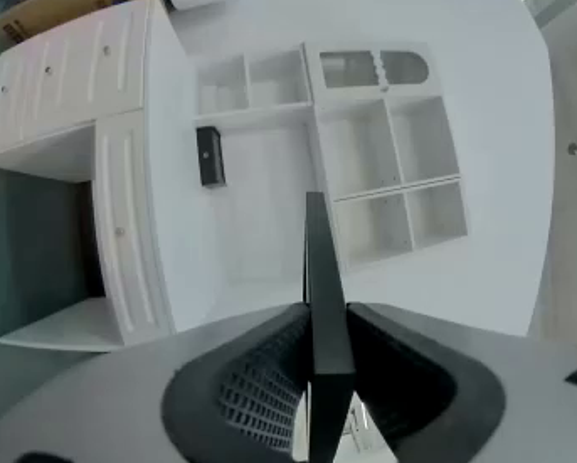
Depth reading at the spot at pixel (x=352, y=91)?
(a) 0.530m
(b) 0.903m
(b) 0.903m
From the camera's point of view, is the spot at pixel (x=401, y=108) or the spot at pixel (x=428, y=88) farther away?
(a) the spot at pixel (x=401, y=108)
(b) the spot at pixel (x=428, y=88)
(a) the spot at pixel (x=401, y=108)
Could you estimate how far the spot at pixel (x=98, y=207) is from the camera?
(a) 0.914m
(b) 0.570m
(b) 0.570m
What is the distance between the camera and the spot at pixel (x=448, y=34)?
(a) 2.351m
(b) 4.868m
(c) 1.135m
(c) 1.135m
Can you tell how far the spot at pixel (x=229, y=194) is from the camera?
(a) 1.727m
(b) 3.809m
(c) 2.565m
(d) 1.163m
(d) 1.163m
